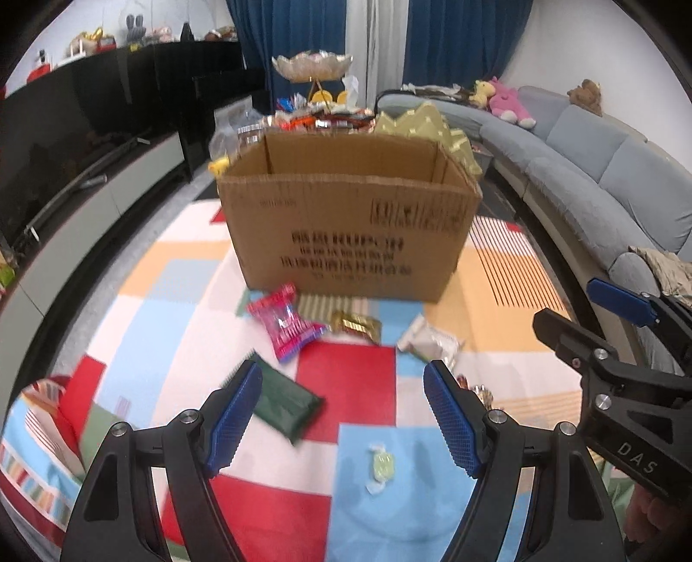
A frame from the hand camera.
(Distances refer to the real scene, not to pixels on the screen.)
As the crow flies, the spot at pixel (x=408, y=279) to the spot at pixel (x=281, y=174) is 9in.
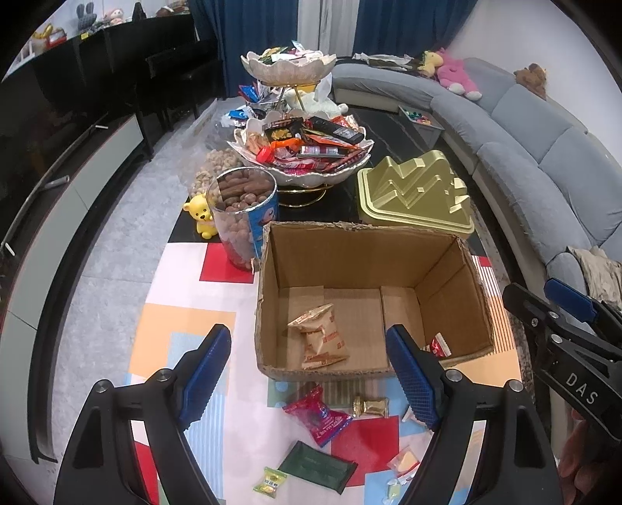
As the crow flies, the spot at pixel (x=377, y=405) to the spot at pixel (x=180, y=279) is 15in.
